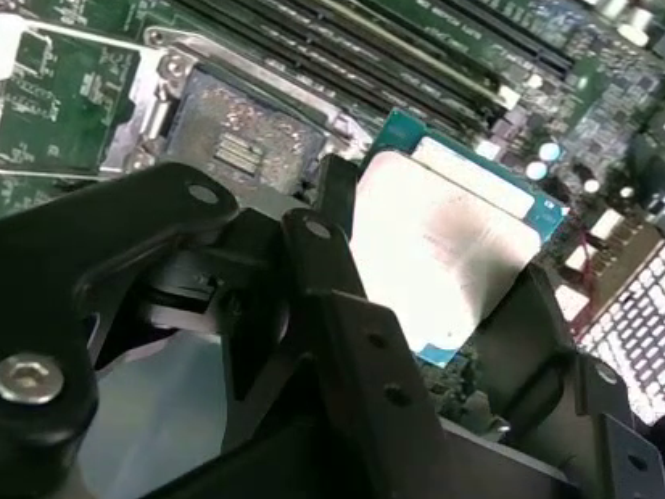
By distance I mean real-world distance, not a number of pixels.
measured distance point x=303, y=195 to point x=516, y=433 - 18 centimetres
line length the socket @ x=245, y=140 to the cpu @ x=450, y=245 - 15 centimetres
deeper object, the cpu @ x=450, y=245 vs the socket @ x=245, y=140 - The socket
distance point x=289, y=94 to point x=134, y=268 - 18 centimetres
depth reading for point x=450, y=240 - 15 centimetres
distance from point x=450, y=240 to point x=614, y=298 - 15 centimetres
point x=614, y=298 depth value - 26 centimetres
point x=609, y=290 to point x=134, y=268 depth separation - 17 centimetres
